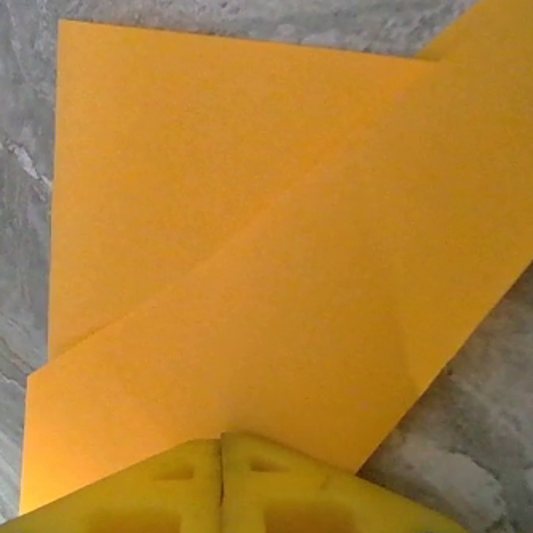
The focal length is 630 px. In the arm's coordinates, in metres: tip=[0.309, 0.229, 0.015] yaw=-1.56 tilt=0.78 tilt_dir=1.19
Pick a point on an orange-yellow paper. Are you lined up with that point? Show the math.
Orange-yellow paper: at (291, 224)
Spot straight below the gripper: (235, 461)
Offset right in the image: about 0.014 m
Offset up in the image: about 0.039 m
Image right, in the arm's axes = (cos(yaw), sin(yaw)) = (cos(-1.56), sin(-1.56)) = (0.011, -1.000)
Image up, in the arm's axes = (-sin(yaw), cos(yaw)) = (1.000, 0.011)
Move = offset right * image right + offset up * image up = 0.014 * (0.011, -1.000) + 0.039 * (1.000, 0.011) = (0.039, -0.014) m
Goal = tip + move = (0.309, 0.229) + (0.039, -0.014) = (0.348, 0.215) m
Length of the move = sqrt(0.039^2 + (-0.014)^2) = 0.041 m
Lined up (within 0.02 m)? 0.041 >= 0.02, so no
